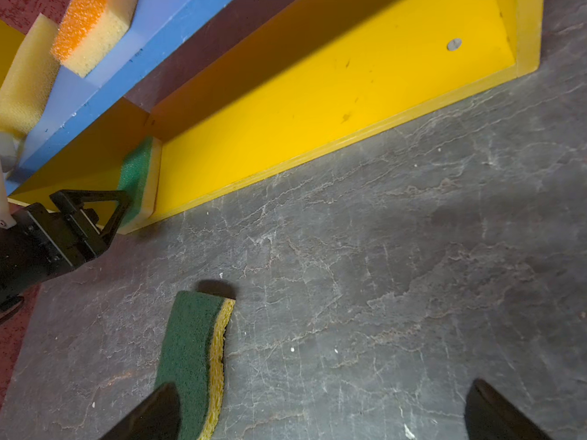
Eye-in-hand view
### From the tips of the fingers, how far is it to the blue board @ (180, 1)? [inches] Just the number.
7

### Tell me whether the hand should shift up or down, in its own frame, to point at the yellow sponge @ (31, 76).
up

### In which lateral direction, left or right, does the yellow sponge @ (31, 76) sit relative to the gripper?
left

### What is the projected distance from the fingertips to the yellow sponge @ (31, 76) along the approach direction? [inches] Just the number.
10

